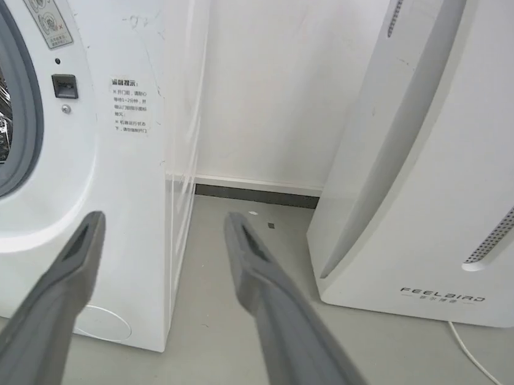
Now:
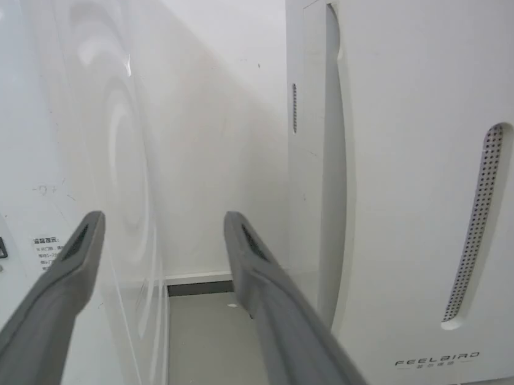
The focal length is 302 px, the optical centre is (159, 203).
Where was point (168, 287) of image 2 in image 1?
[197, 185]
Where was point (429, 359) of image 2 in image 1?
[434, 293]
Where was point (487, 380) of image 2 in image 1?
[479, 326]
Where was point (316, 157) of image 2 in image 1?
[408, 65]
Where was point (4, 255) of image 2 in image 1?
[75, 96]
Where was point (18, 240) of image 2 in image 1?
[95, 77]
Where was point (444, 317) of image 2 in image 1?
[468, 260]
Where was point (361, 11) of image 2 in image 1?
out of view
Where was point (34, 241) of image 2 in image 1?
[112, 82]
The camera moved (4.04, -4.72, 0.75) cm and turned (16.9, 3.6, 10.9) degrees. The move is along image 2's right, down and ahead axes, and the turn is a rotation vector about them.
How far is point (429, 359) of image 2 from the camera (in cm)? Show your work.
Same point in image 1: (434, 293)
Lens distortion: too large to triangulate
Estimated depth ~ 50.5 cm
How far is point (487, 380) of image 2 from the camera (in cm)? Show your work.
Same point in image 1: (479, 326)
Lens distortion: too large to triangulate
Estimated depth ~ 53.7 cm
